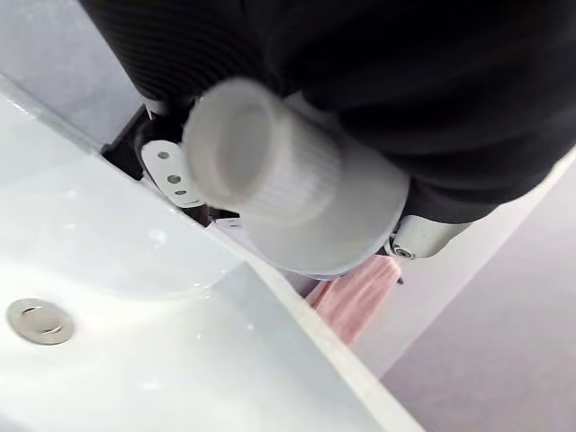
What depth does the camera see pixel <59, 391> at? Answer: 19.1 cm
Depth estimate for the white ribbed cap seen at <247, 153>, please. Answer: 6.7 cm
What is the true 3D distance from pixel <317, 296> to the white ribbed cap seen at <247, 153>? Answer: 66.3 cm
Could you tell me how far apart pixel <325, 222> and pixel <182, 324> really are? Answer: 32.3 cm
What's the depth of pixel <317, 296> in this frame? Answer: 69.5 cm
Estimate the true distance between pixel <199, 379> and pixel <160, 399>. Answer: 4.6 cm
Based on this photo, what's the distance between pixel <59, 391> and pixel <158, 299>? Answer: 15.2 cm
